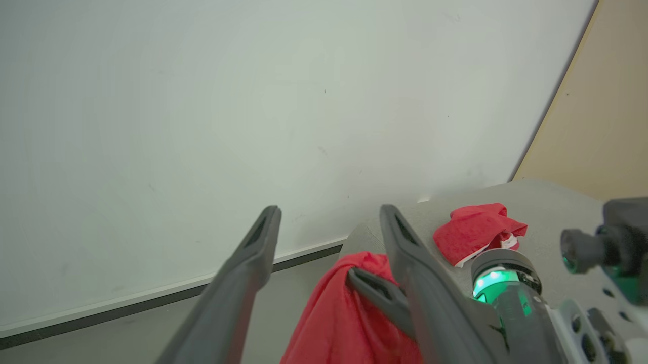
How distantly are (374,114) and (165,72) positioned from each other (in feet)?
1.809

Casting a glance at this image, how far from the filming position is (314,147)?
71.1 centimetres

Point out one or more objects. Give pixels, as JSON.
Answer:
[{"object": "clothing", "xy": [328, 313]}]

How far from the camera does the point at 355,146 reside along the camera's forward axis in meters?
0.788

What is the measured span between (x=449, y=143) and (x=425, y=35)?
0.474m

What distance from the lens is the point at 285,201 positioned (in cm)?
74.7

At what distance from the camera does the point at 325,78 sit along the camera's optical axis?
63.3 centimetres

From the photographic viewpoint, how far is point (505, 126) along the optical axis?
121.5 cm

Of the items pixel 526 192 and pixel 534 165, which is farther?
pixel 534 165

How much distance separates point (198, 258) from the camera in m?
0.688

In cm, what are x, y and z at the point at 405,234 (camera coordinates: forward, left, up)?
(9.2, -3.0, -1.6)

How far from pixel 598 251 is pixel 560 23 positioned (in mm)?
1569

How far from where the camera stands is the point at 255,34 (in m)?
0.512

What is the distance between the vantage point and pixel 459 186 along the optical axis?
1247 mm

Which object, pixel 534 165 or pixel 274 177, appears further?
pixel 534 165

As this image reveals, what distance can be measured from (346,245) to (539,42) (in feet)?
4.124

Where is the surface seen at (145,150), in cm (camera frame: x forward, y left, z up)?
(50.6, 37.1, 8.7)

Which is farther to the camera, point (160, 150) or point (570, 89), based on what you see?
point (570, 89)
